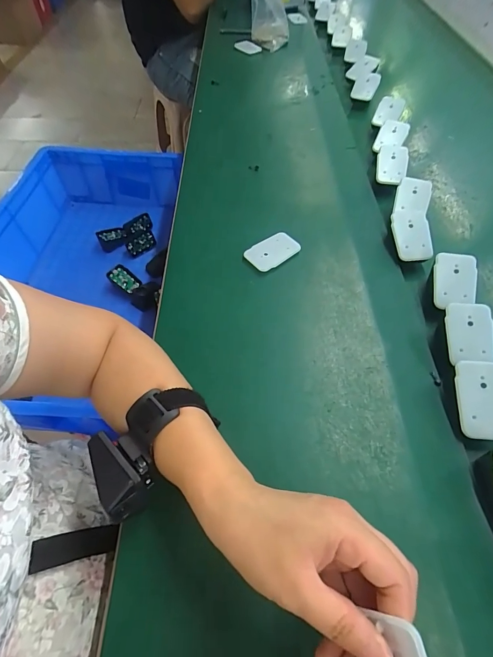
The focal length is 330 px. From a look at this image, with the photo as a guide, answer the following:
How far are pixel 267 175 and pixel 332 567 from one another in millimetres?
503

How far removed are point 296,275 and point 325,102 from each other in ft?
1.47

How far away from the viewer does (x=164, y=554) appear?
26.6cm

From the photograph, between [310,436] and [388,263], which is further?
[388,263]

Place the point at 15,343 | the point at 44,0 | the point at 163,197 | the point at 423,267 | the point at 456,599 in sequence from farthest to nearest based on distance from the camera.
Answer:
1. the point at 44,0
2. the point at 163,197
3. the point at 423,267
4. the point at 456,599
5. the point at 15,343

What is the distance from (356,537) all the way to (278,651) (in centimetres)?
14.1

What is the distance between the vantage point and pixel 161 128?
1.45 m

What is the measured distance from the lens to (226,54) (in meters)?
0.76

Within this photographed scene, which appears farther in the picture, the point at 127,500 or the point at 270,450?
the point at 270,450

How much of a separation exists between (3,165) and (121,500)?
1988mm

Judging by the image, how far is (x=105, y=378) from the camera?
281 millimetres

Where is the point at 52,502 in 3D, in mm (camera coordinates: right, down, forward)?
(-184, 165, 317)

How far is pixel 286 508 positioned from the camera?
0.19 meters

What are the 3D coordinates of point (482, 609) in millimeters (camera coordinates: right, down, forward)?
(167, 200, 238)

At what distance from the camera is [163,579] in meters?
0.26

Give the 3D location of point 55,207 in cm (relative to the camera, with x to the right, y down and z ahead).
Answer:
(-43.9, -27.8, 77.0)

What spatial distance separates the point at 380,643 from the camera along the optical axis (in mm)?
165

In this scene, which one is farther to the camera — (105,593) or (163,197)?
(163,197)

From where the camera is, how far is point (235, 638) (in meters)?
0.25

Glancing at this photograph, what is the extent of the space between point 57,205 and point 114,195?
0.13 m

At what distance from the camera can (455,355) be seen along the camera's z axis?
0.33m

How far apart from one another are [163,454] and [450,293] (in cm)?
33.6

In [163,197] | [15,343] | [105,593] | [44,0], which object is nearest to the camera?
[15,343]
